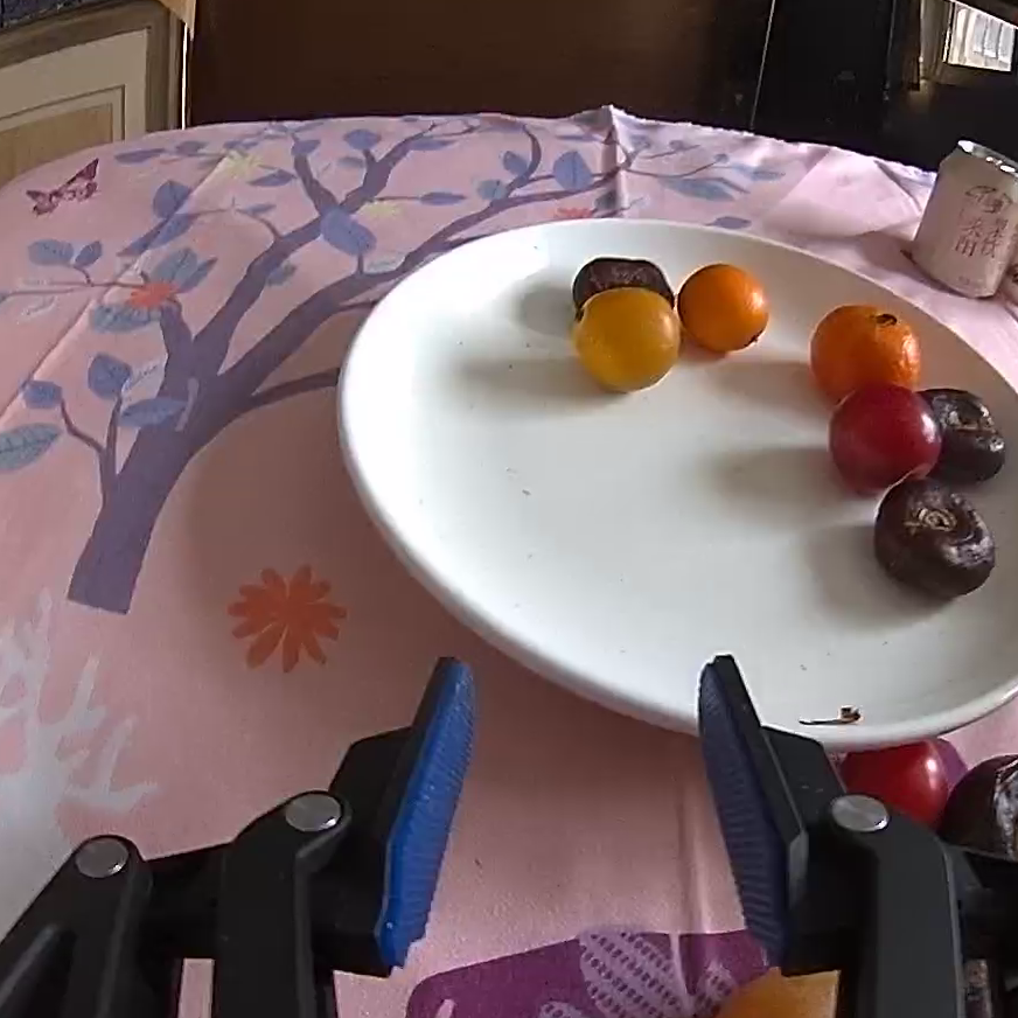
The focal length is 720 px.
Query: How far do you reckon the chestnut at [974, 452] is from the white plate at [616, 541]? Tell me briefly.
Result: Roughly 14.2 cm.
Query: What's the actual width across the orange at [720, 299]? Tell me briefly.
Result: 3.6 cm
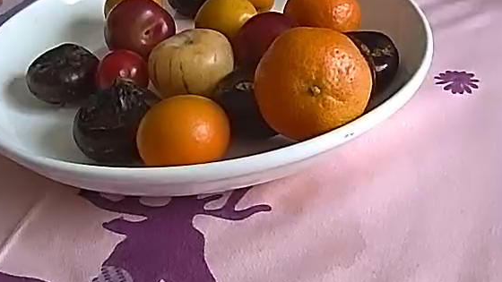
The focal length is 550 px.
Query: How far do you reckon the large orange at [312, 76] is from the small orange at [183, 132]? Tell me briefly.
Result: Roughly 5.5 cm.
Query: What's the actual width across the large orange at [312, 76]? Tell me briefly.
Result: 4.7 cm
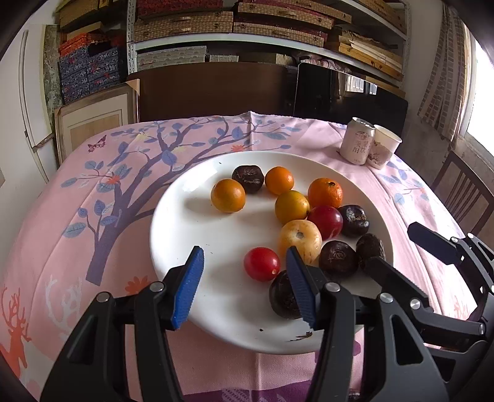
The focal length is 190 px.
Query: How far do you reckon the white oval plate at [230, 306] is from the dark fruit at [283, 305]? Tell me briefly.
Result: Roughly 4.3 cm.
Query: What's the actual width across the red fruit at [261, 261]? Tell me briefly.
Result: 3.0 cm
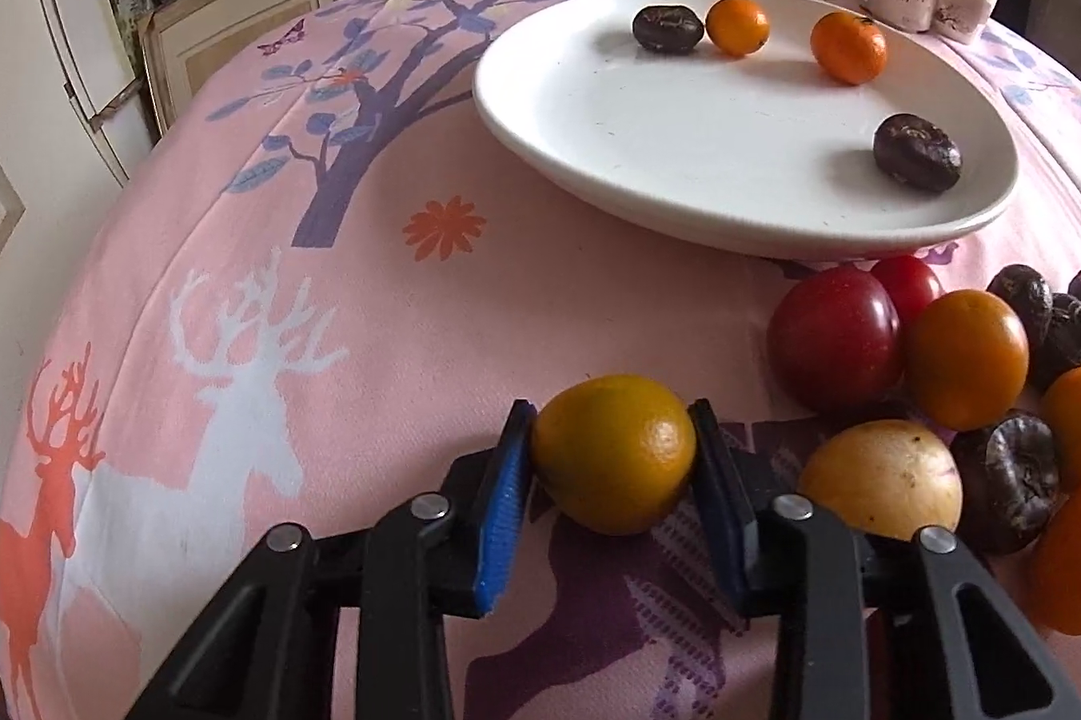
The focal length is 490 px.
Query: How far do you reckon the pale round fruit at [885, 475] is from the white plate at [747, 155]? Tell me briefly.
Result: Roughly 14.4 cm.
